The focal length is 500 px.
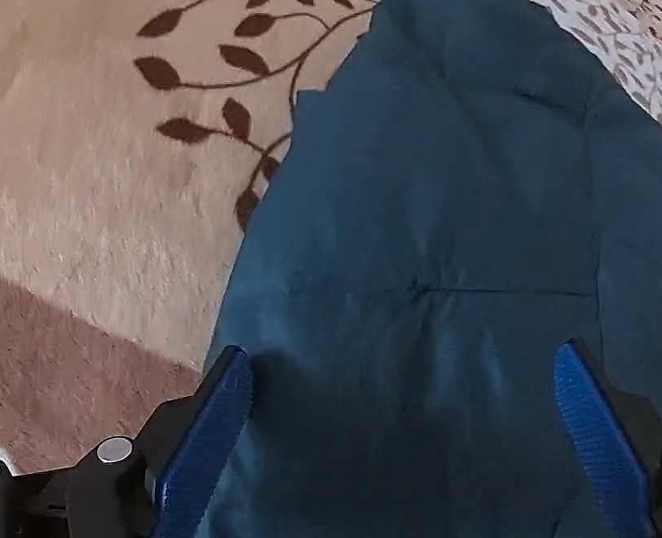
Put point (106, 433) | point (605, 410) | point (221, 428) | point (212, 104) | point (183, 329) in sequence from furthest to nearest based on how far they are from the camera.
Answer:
point (212, 104)
point (183, 329)
point (106, 433)
point (221, 428)
point (605, 410)

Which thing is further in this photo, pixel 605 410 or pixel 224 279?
pixel 224 279

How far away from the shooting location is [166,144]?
0.21m

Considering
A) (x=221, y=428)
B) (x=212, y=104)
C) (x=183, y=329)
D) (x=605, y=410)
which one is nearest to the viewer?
(x=605, y=410)

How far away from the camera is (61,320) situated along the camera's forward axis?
0.576 feet

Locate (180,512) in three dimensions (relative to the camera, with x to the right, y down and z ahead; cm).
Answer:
(-2.6, 4.1, 7.4)

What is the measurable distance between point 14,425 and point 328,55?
0.25m

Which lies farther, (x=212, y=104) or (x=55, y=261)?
(x=212, y=104)

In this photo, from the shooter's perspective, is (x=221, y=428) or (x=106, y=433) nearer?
(x=221, y=428)

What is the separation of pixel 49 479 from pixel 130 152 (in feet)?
0.54

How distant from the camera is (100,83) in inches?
8.32

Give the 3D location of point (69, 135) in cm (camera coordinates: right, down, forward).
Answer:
(-12.1, -5.7, 19.8)

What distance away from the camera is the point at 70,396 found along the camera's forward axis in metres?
0.17

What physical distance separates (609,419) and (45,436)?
184mm

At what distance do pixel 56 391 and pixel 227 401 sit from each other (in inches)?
4.19

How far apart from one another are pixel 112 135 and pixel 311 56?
0.12 metres

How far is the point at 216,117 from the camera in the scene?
23.0cm

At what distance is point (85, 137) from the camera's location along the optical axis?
0.20 m

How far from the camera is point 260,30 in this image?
0.843ft

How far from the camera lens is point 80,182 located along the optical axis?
19.4cm

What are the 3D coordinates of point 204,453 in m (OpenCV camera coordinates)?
(-0.025, 0.035, 0.089)

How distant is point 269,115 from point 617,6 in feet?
1.73

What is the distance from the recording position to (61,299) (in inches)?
6.99
